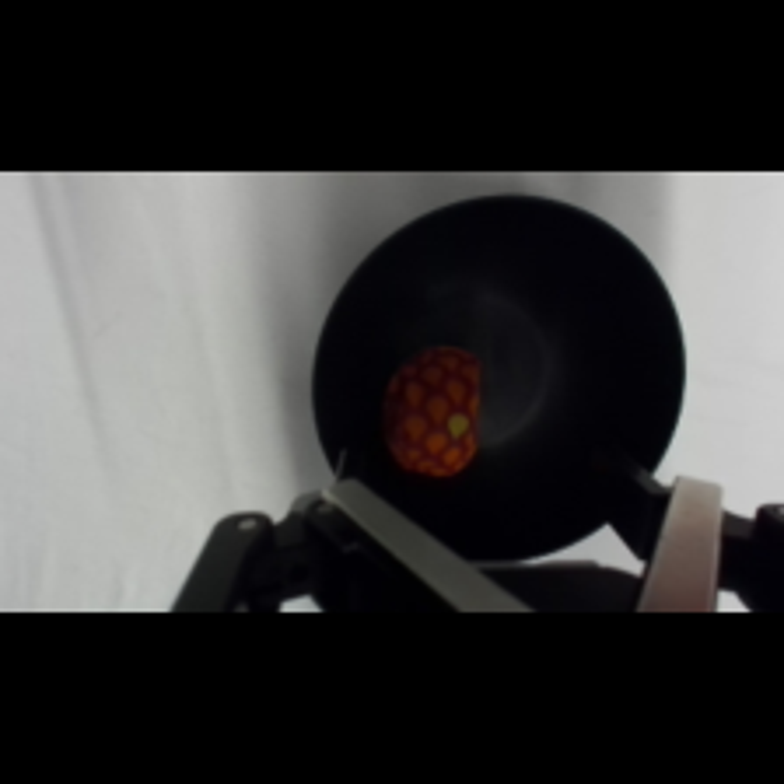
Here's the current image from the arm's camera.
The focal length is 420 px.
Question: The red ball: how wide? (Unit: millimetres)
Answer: That'd be about 52 mm.

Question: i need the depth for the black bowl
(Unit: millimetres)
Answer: Somewhere near 252 mm.

